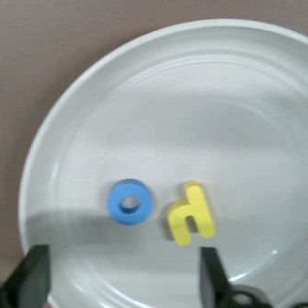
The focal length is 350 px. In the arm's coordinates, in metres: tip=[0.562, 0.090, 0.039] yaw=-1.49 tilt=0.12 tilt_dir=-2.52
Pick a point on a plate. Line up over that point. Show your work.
Plate: at (294, 97)
Going straight down, the gripper lands at: (126, 227)
Offset right in the image ≈ 0.091 m
Offset up in the image ≈ 0.071 m
Image right, in the arm's axes = (cos(yaw), sin(yaw)) = (cos(-1.49), sin(-1.49)) = (0.081, -0.997)
Image up, in the arm's axes = (-sin(yaw), cos(yaw)) = (0.997, 0.081)
Move = offset right * image right + offset up * image up = 0.091 * (0.081, -0.997) + 0.071 * (0.997, 0.081) = (0.078, -0.085) m
Target = tip + move = (0.562, 0.090) + (0.078, -0.085) = (0.640, 0.005) m
Length of the move = sqrt(0.078^2 + (-0.085)^2) = 0.115 m
Lined up before moving (within 0.02 m)? 0.115 >= 0.02, so no
